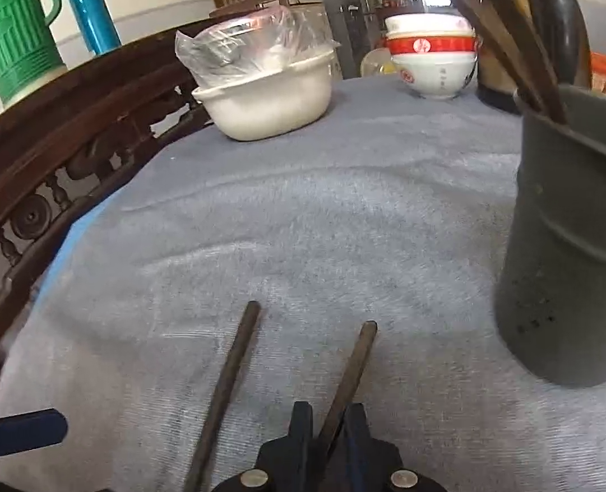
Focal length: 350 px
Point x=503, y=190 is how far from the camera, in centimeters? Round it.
Estimated at 22 centimeters.

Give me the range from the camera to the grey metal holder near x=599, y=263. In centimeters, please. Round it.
About 7 centimeters from the camera.

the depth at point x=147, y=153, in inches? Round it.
About 20 inches.

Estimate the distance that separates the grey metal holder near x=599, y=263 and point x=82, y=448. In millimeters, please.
Estimated: 241 millimeters.

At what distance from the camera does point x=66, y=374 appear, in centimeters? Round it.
About 18 centimeters from the camera.

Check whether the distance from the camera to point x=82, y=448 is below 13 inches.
Yes.

